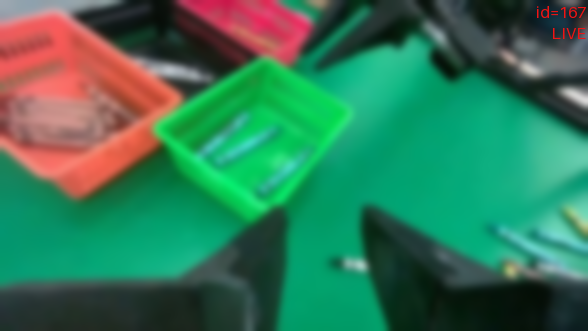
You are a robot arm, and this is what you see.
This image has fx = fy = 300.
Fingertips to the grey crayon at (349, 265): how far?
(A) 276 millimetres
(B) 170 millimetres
(B) 170 millimetres
